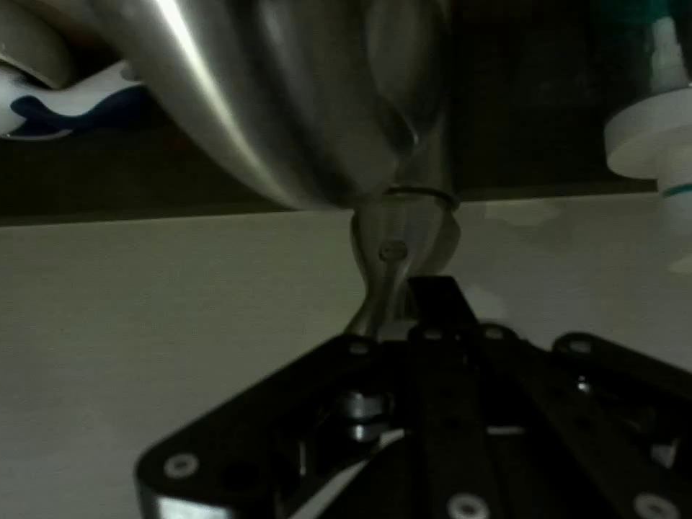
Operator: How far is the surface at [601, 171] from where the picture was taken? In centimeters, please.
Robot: 30.8
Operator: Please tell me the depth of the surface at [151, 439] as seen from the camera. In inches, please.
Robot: 13.9
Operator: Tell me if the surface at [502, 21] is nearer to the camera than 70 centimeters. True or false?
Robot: true
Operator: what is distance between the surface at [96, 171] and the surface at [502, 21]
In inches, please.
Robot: 11.8
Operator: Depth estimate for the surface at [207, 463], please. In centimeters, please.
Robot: 8.6
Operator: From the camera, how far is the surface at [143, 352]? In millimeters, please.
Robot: 370
